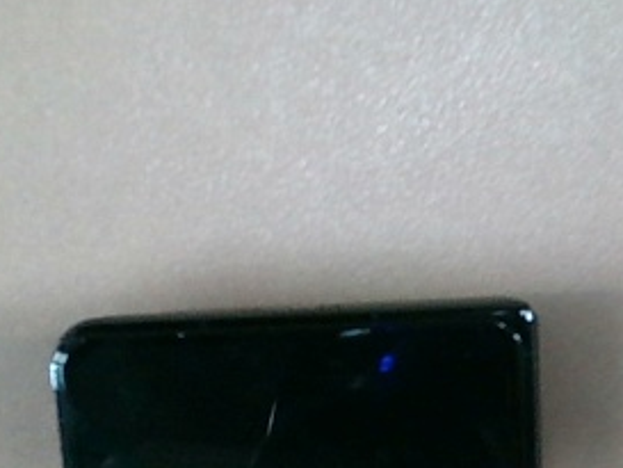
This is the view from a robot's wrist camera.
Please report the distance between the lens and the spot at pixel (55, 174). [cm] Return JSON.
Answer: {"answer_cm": 14.5}
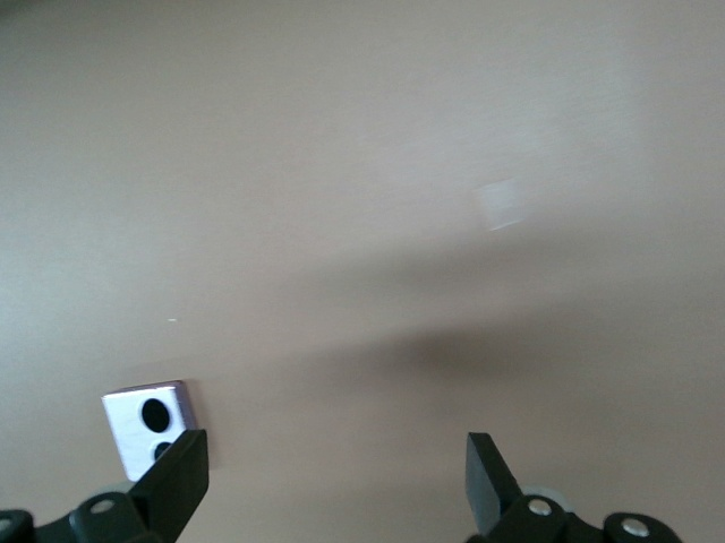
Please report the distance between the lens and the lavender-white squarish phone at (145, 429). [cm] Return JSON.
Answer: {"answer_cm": 37.8}
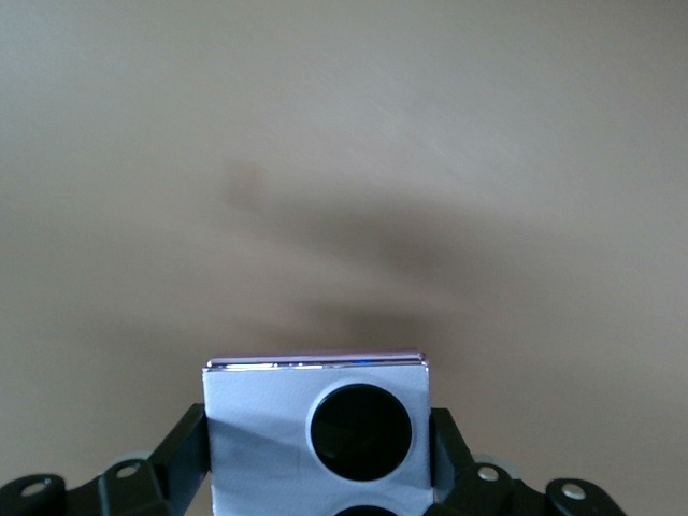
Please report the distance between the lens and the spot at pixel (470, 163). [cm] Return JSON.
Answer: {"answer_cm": 24.6}
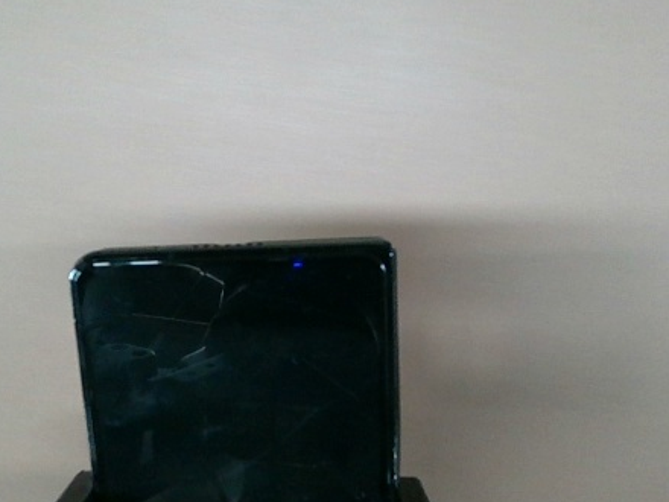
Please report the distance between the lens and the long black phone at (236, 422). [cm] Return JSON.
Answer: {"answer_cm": 11.9}
